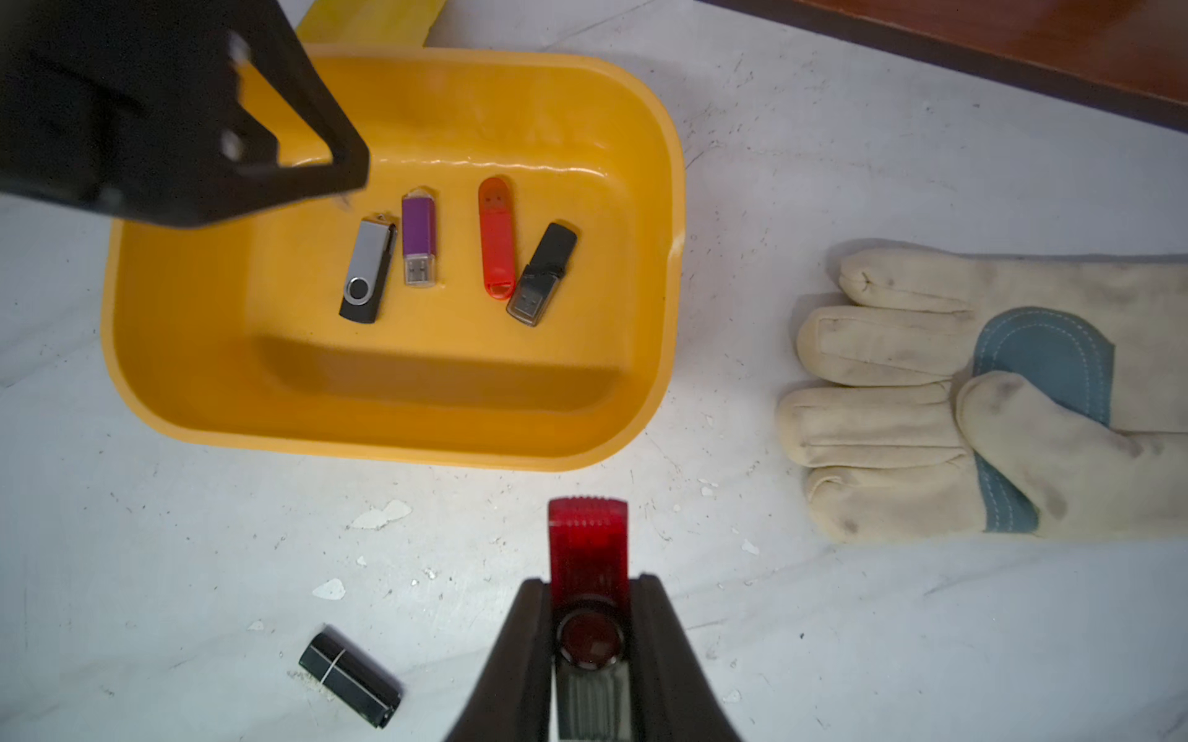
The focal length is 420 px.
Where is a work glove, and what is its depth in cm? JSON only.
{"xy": [963, 397], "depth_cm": 21.0}
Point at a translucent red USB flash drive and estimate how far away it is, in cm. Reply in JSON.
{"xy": [589, 533], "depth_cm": 8.6}
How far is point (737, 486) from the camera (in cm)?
22.9
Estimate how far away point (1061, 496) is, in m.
0.203
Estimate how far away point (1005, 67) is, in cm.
22.7
